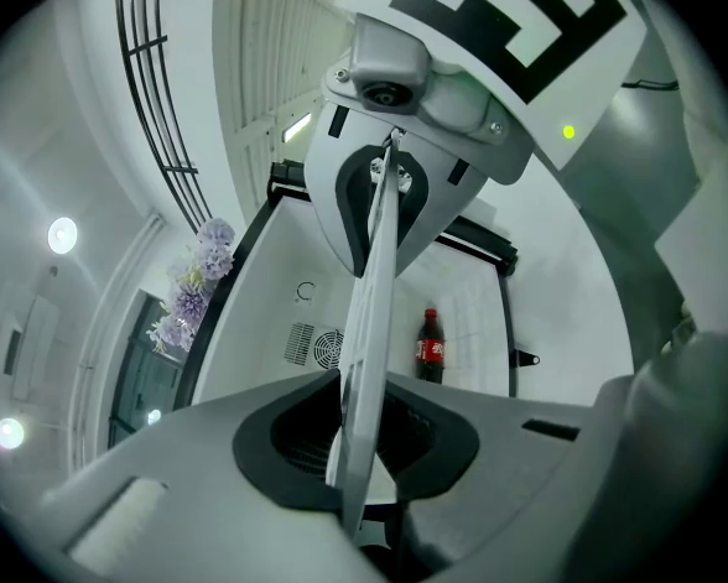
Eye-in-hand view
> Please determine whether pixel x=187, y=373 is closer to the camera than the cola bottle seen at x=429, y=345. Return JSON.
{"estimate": true}
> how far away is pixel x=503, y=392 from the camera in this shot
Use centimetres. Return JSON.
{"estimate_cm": 24.0}
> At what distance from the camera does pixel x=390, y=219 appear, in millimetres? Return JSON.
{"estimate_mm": 110}
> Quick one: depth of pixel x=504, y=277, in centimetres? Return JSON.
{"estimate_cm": 33.5}
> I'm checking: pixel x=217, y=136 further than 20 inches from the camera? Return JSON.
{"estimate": true}
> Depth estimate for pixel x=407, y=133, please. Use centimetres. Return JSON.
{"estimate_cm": 7.1}
